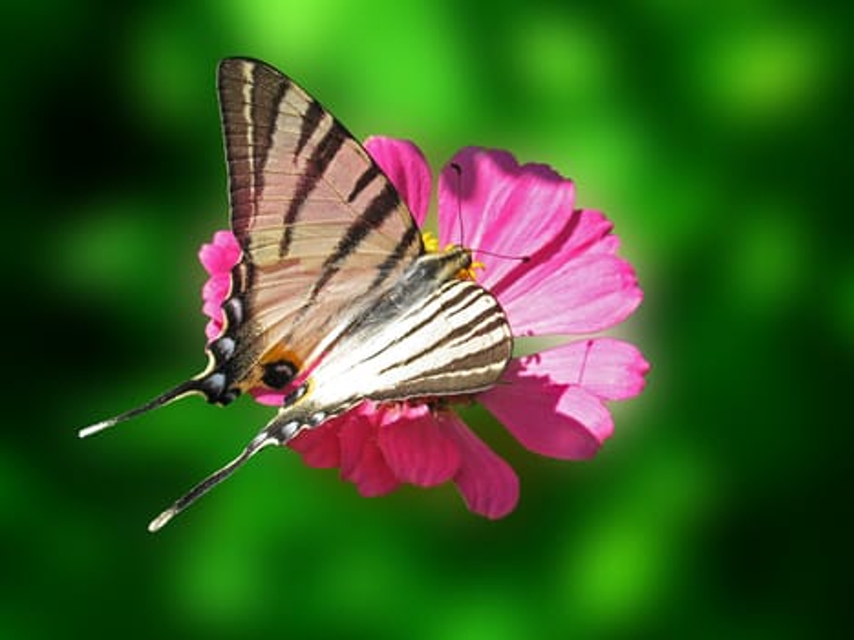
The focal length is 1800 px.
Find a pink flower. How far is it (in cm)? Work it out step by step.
Position in the image: (533, 309)
Edge pixels: (386, 492), (573, 185)
Span in pixels = √((573 − 386)² + (492 − 185)²) = 359 px
True span ≈ 5.0 cm
Depth = focal length × true span / span in pixels = 1800 × 5.0 / 359 = 25.1 cm
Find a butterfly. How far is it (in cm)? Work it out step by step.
Position in the image: (326, 278)
Edge pixels: (260, 63), (366, 399)
Span in pixels = √((366 − 260)² + (399 − 63)²) = 352 px
True span ≈ 4.5 cm
Depth = focal length × true span / span in pixels = 1800 × 4.5 / 352 = 23.0 cm
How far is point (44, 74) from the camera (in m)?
0.28
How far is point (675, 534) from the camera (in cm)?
24.9
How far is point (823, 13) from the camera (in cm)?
27.5
